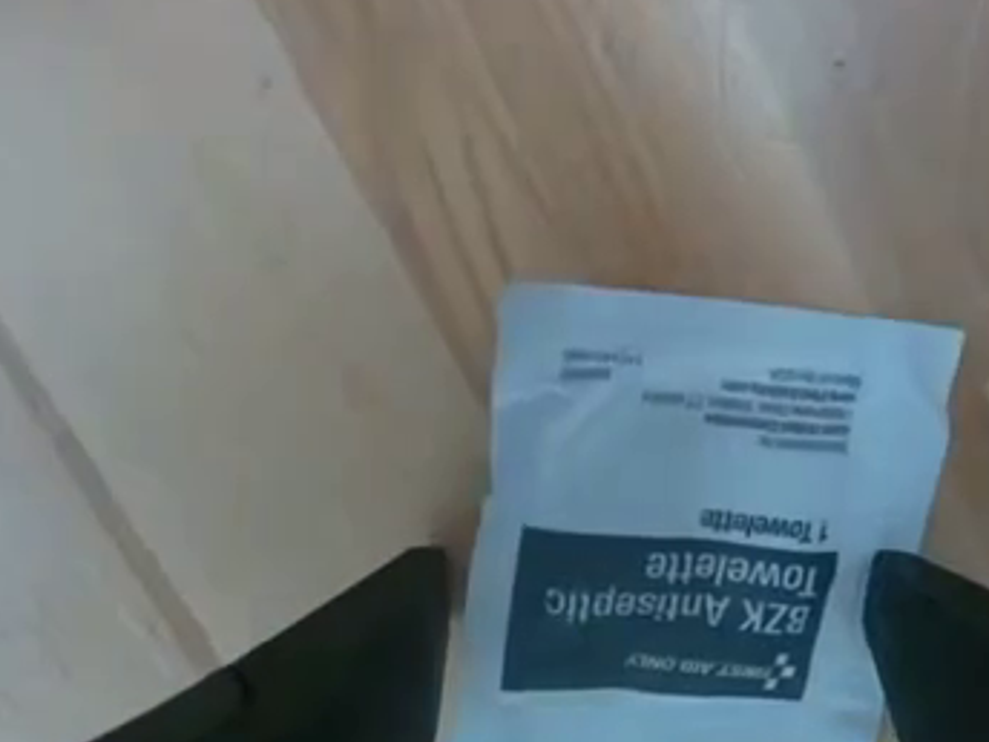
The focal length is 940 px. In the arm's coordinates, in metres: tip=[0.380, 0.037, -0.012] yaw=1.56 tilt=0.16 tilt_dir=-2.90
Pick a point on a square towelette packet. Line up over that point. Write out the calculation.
Square towelette packet: pixel (708, 530)
Where the gripper would land: (661, 585)
Error right in the picture ~ 0.004 m
Error up in the picture ~ 0.008 m
Picture right, in the arm's axes = (cos(yaw), sin(yaw)) = (cos(1.56), sin(1.56)) = (0.011, 1.000)
Picture up, in the arm's axes = (-sin(yaw), cos(yaw)) = (-1.000, 0.011)
Move = error right * picture right + error up * picture up = 0.004 * (0.011, 1.000) + 0.008 * (-1.000, 0.011) = (-0.008, 0.004) m
New position = tip + move = (0.380, 0.037) + (-0.008, 0.004) = (0.372, 0.041) m
Distance to move = sqrt((-0.008)**2 + 0.004**2) = 0.009 m
Lined up before the move (within 0.02 m)? 0.009 < 0.02, so yes
